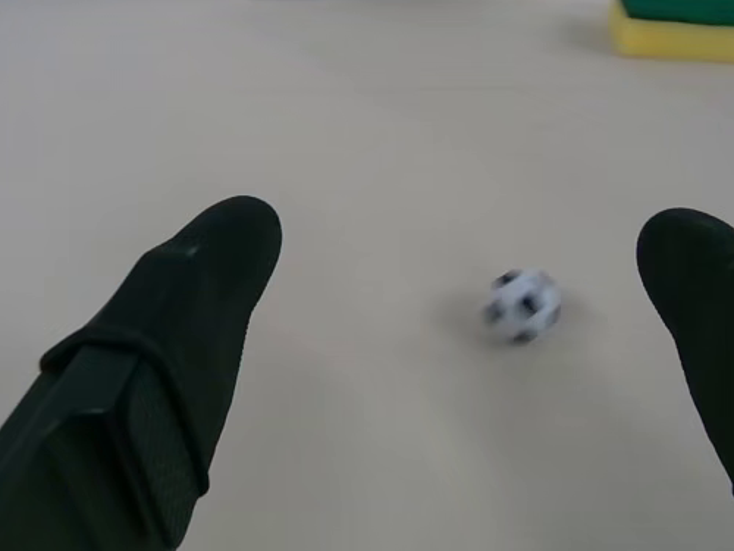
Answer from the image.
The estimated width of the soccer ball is 21 millimeters.
